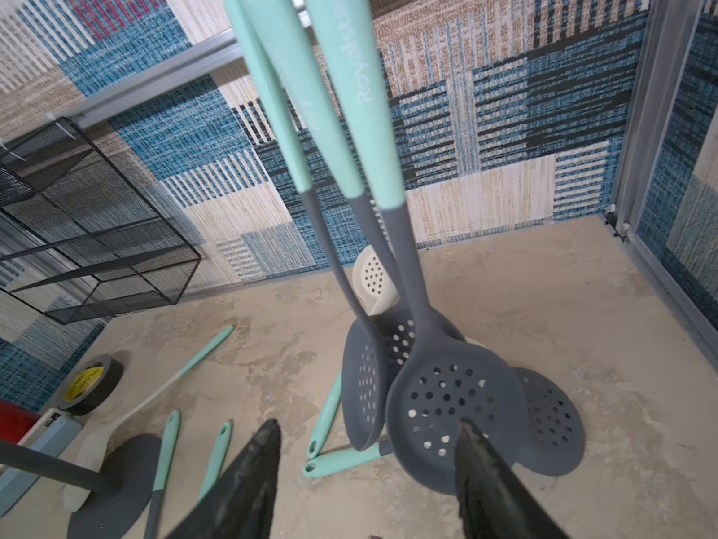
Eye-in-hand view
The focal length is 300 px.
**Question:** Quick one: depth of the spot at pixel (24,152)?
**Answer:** 52.2 centimetres

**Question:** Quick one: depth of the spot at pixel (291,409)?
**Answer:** 44.4 centimetres

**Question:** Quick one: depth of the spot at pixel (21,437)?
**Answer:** 55.5 centimetres

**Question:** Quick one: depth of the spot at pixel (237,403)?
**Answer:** 48.6 centimetres

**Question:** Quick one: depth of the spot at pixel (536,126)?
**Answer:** 43.5 centimetres

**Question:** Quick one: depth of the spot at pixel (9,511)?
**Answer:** 50.3 centimetres

